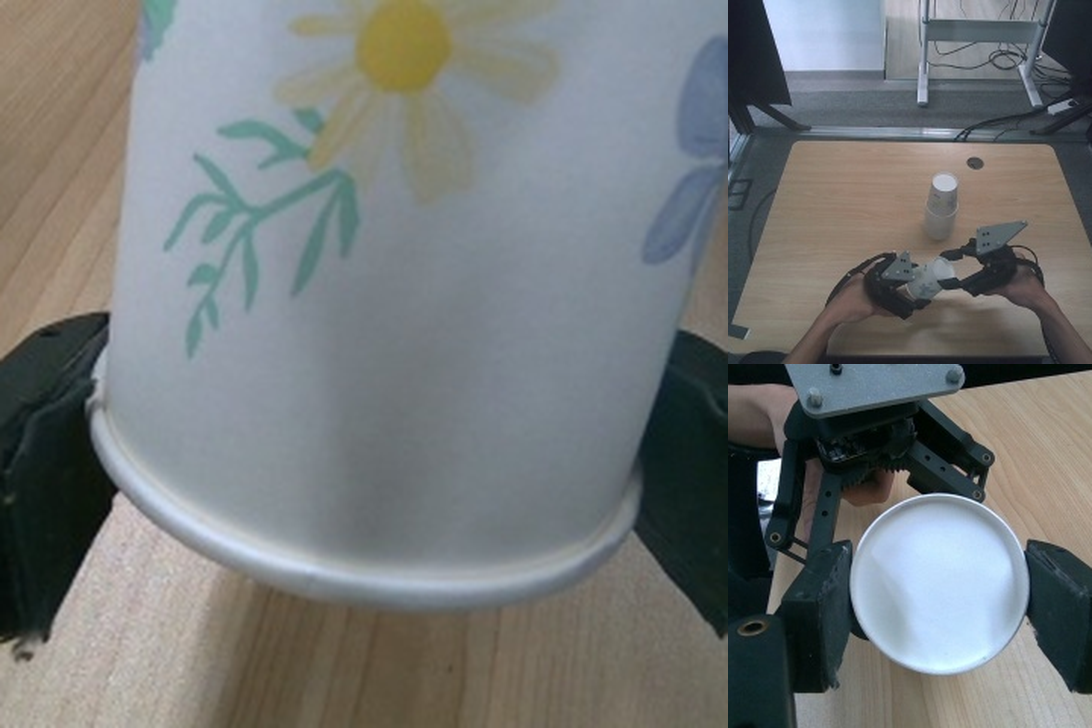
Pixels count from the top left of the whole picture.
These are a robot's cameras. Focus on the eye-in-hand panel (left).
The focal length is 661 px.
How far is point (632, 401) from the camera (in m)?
0.07
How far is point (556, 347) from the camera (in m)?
0.06
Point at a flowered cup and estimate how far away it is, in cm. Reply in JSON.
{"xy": [405, 304], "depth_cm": 5.7}
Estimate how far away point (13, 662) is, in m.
0.13
